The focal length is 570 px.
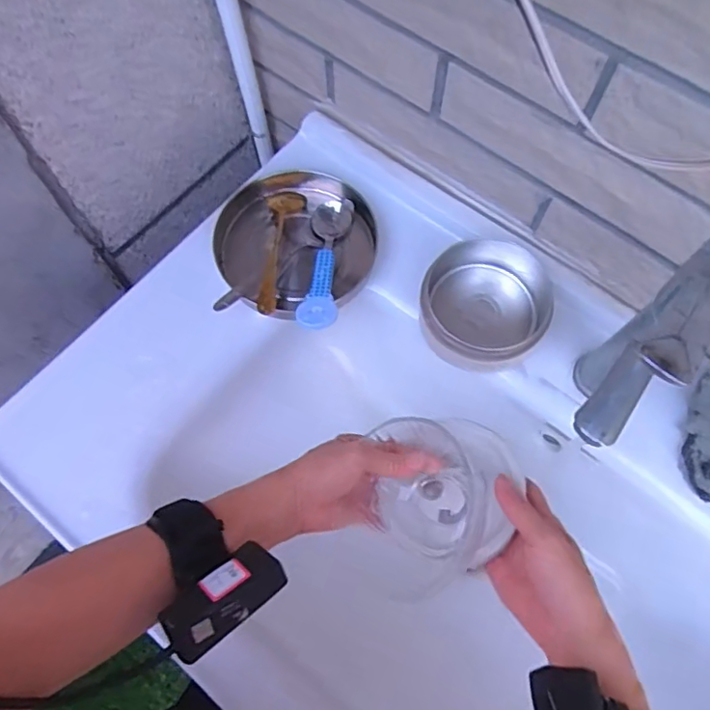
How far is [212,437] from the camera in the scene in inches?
21.54

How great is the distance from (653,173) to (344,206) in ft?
0.926

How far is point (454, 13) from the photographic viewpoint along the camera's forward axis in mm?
430

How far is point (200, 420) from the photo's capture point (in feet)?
1.756

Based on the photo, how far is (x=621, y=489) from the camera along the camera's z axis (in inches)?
20.42

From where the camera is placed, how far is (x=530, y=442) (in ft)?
1.853

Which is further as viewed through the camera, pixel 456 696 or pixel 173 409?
pixel 173 409

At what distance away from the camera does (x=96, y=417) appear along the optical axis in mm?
518

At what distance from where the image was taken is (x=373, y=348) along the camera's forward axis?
603mm

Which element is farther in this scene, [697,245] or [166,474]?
[166,474]

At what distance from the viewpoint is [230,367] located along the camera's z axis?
542 mm

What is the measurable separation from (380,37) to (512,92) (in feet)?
0.437

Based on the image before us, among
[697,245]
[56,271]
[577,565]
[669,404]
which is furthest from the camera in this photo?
[56,271]

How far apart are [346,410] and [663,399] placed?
0.991ft

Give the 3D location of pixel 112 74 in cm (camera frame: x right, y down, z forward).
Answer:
(-23.5, -27.2, 55.4)

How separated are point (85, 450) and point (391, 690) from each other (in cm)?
32.5

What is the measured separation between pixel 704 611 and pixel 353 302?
413mm

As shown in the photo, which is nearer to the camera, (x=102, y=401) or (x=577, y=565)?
(x=577, y=565)

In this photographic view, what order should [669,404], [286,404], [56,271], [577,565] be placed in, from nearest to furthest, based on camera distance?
1. [577,565]
2. [669,404]
3. [286,404]
4. [56,271]

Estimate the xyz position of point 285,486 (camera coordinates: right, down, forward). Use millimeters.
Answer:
(-49, 93, 402)

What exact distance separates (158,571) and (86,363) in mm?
268

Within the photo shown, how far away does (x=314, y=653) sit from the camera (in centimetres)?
45.1

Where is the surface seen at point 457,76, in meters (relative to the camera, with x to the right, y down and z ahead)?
(0.086, -0.233, 0.478)
